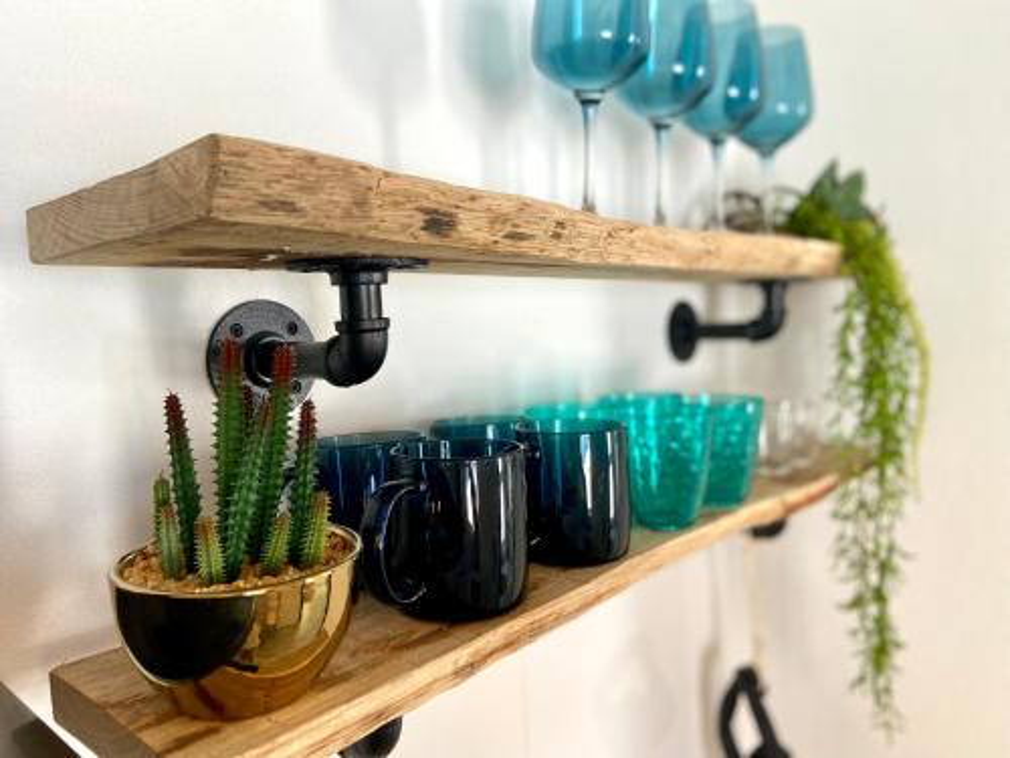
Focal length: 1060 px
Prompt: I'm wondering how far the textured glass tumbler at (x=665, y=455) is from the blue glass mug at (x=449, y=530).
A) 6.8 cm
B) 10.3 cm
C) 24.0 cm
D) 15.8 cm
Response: C

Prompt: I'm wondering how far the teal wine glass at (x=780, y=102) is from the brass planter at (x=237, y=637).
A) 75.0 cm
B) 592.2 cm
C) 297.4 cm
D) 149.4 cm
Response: A

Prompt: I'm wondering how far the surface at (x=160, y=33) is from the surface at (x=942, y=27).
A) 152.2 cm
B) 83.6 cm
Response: B

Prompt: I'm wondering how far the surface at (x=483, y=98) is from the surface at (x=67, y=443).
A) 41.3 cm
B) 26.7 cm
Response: A

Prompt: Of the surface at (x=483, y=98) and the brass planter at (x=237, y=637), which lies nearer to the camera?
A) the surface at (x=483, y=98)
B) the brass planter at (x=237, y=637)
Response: B

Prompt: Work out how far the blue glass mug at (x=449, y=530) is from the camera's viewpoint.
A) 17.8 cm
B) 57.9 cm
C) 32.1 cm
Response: B

